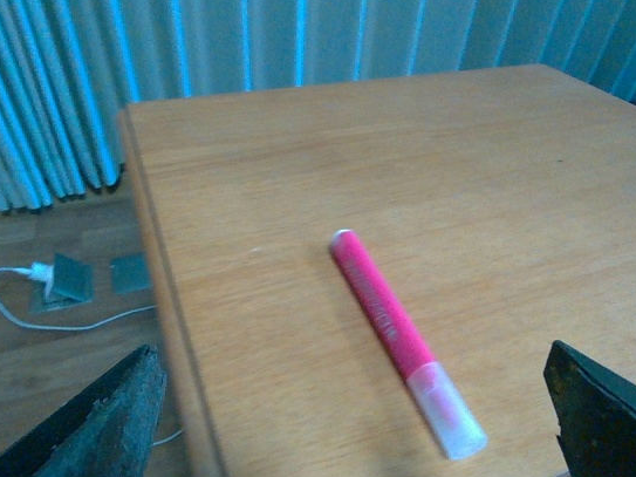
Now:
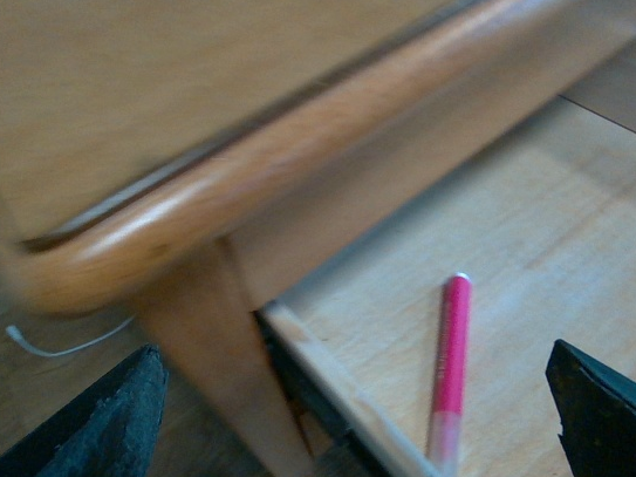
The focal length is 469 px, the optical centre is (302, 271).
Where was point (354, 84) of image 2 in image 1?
out of view
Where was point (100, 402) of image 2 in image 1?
on the gripper
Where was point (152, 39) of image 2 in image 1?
[364, 371]
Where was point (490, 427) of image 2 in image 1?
out of view
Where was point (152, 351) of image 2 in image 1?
on the gripper
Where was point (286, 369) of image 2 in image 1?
out of view
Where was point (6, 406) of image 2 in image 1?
out of view
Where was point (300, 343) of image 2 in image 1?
out of view
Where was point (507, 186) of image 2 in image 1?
out of view
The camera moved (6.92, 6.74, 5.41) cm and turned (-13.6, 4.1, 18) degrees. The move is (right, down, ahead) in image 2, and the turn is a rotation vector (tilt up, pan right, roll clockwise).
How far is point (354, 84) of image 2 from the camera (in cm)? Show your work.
Match in image 1: out of view, so can't triangulate
Estimated depth ≈ 13.1 cm
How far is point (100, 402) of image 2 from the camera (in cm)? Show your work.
Match in image 1: it moves with the camera, so can't triangulate
Estimated depth ≈ 7.8 cm
